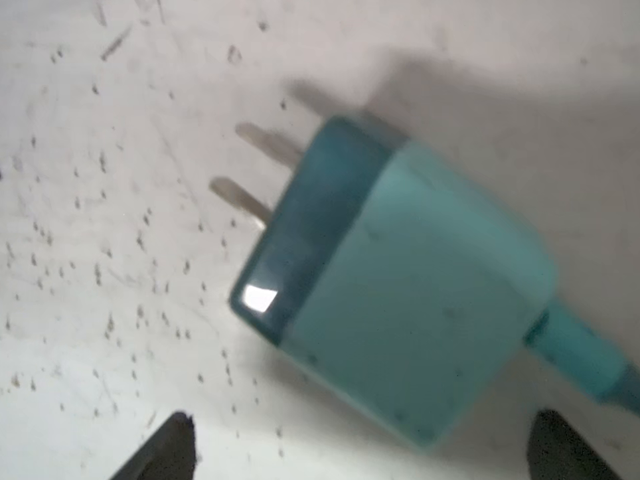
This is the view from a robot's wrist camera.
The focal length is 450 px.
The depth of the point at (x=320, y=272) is 7.9 centimeters.
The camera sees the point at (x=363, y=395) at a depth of 8.3 centimeters.
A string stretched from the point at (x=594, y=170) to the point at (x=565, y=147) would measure 0.7 centimeters.
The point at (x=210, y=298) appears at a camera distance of 11.9 centimeters.
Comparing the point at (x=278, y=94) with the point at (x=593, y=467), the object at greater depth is the point at (x=278, y=94).
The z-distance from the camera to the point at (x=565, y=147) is 8.0 centimeters.
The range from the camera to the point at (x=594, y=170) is 7.9 centimeters.
